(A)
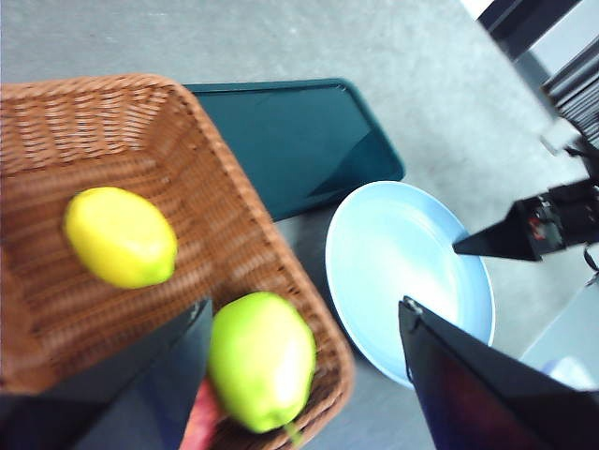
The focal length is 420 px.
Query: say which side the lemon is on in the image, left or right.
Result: Left
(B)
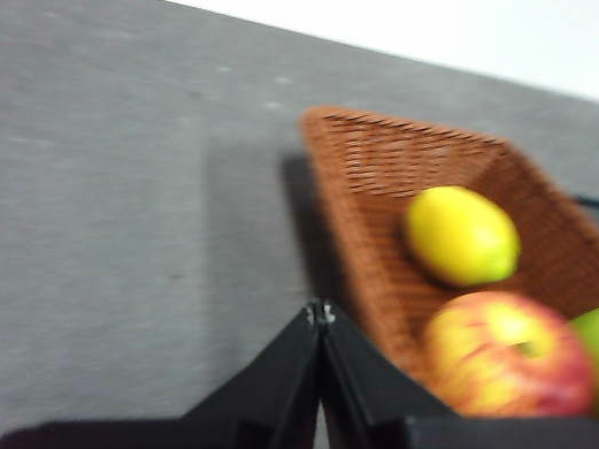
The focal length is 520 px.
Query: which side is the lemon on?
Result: Right
